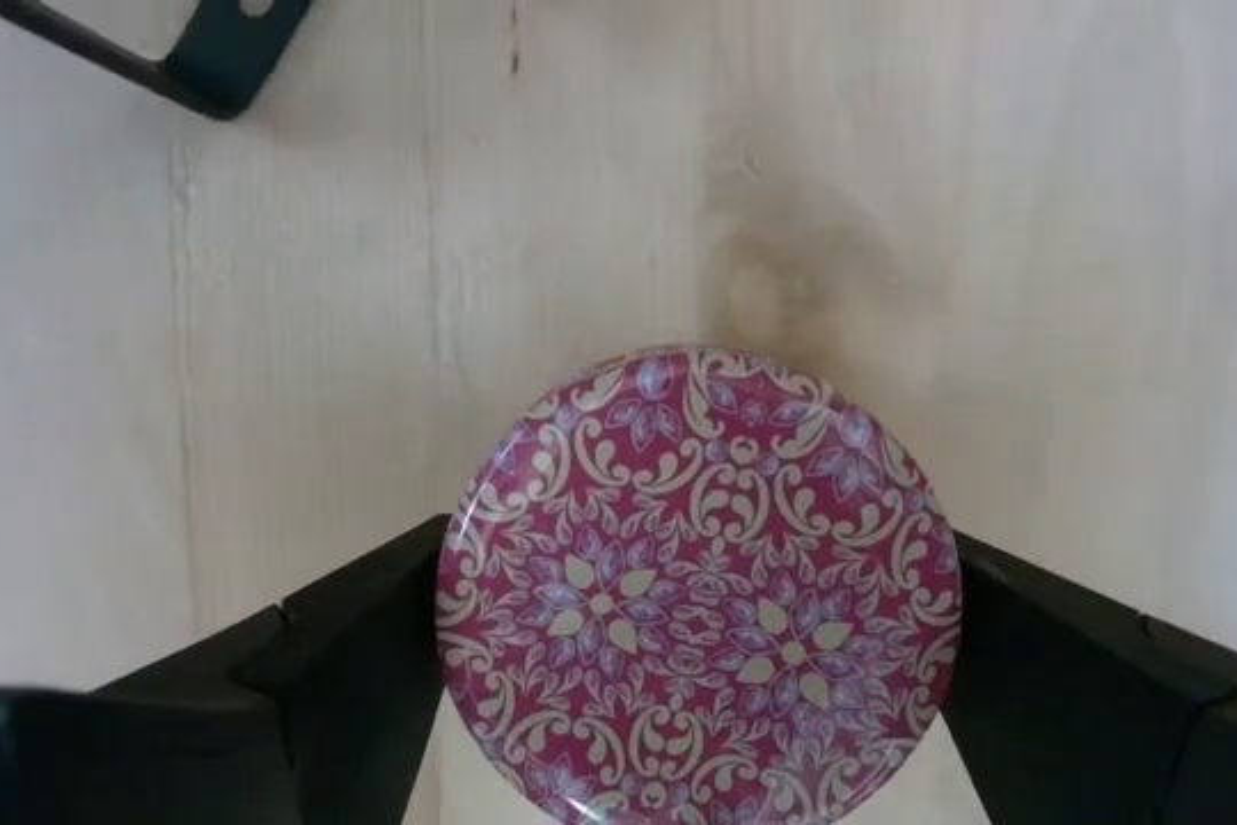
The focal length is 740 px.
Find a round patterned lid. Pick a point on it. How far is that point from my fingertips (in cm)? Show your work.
Where the fingertips would meet: at (680, 550), depth ~ 11.0 cm
Round patterned lid: at (699, 576), depth ~ 8.2 cm
Ahead = object depth - fingertip depth = 8.2 - 11.0 = -2.8 cm
Right of the fingertips ~ 0.0 cm
Down from the fingertips ~ -0.2 cm
Distance = sqrt(ahead**2 + right**2 + down**2) = sqrt((-2.8)**2 + 0.0**2 + (-0.2)**2) = 2.8 cm
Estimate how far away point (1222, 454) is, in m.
0.140
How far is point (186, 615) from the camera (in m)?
0.135
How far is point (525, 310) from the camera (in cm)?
13.0
